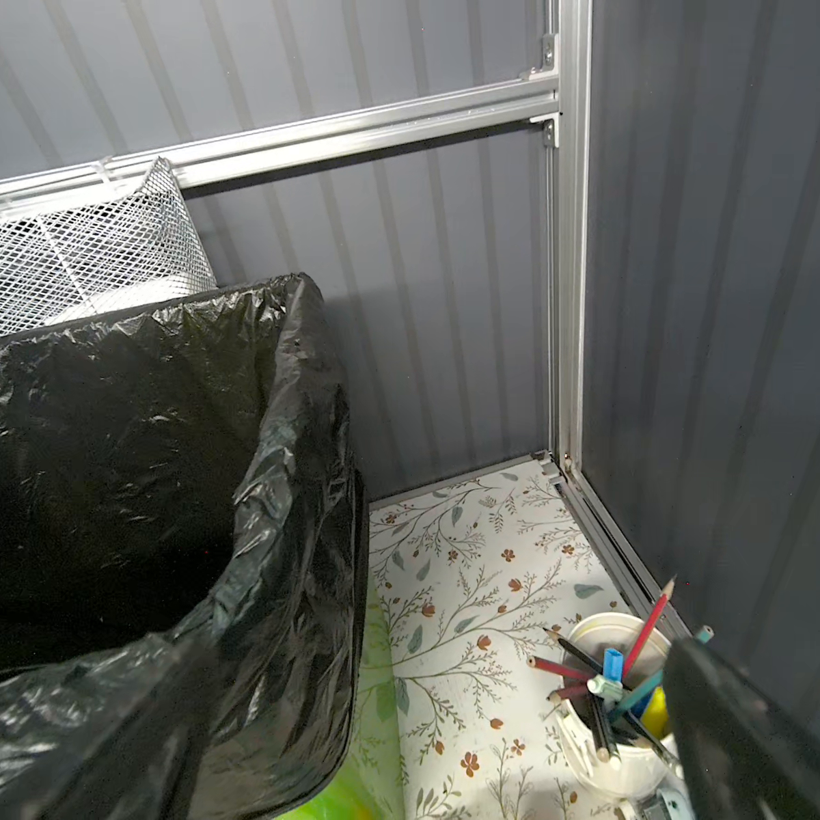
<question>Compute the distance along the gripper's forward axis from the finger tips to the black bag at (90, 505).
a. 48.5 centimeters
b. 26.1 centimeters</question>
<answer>b. 26.1 centimeters</answer>
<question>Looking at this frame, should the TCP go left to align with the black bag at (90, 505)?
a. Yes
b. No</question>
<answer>a. Yes</answer>
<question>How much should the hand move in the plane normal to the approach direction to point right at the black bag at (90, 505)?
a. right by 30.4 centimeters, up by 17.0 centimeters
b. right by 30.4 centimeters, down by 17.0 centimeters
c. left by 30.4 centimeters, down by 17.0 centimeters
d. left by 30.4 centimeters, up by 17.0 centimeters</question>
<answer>c. left by 30.4 centimeters, down by 17.0 centimeters</answer>
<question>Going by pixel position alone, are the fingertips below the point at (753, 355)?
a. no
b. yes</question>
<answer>b. yes</answer>
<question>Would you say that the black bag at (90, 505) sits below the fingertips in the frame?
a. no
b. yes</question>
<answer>a. no</answer>
